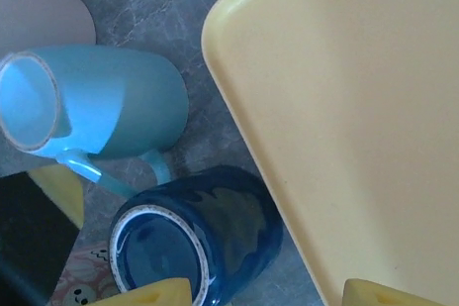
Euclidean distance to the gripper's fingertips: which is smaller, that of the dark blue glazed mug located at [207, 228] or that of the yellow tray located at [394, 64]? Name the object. the dark blue glazed mug
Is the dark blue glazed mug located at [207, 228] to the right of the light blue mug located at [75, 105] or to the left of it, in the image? right
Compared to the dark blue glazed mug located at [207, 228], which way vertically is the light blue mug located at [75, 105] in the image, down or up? up
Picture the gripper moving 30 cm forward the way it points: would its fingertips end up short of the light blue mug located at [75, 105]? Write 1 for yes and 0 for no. 0
